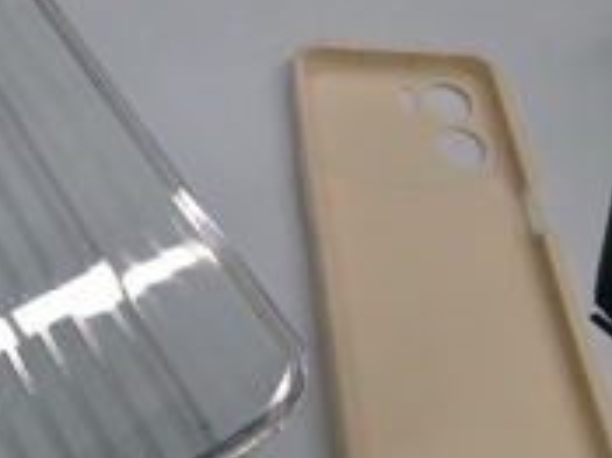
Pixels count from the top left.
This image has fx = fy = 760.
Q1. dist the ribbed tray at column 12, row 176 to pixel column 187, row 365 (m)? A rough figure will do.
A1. 0.08

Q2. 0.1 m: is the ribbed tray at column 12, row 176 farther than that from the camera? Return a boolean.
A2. True

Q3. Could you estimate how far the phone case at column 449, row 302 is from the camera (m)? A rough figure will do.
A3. 0.25

